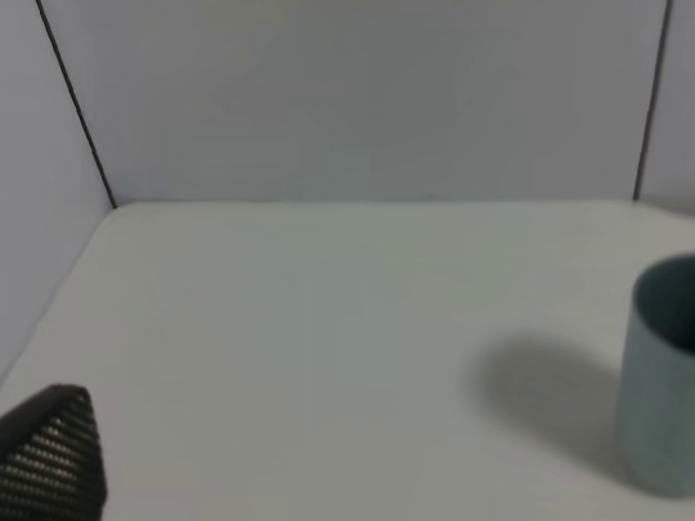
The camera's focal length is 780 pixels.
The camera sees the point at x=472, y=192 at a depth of 54 cm.
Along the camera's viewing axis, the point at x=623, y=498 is 34 cm out.
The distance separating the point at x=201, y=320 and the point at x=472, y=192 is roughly 21 cm.
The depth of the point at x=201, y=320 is 46 cm.
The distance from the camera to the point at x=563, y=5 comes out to 46 cm.
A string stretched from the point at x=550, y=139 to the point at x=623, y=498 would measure 25 cm.
